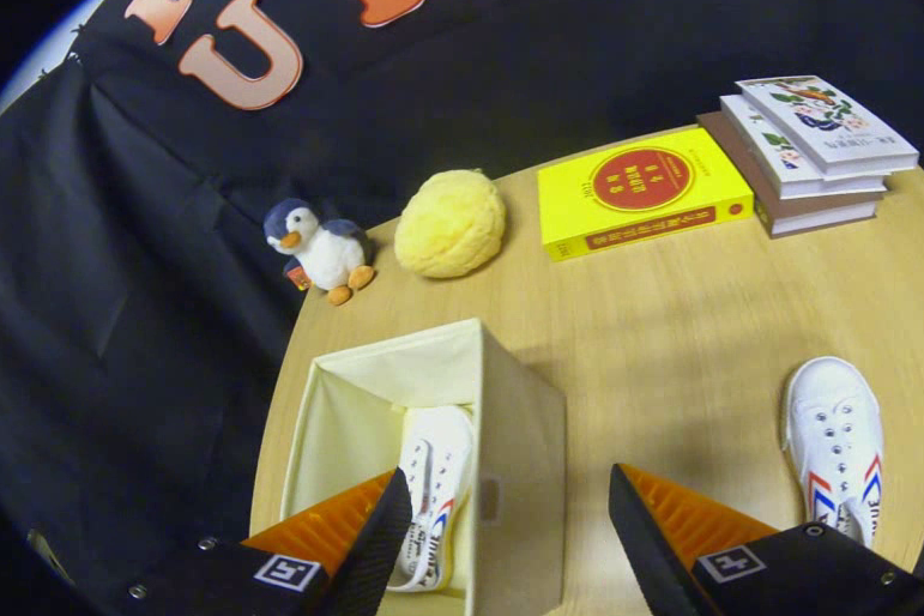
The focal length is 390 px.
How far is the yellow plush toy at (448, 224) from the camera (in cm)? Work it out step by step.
Physical size ≈ 14.7 cm
Endpoints: (398, 224), (505, 224)
Size in the image = 505 - 398 = 107 px
Depth = focal length × physical size / size in the image = 390 × 14.7 / 107 = 53.6 cm
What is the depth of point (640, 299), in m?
0.420
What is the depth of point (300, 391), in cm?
60.4
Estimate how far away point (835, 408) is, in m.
0.217
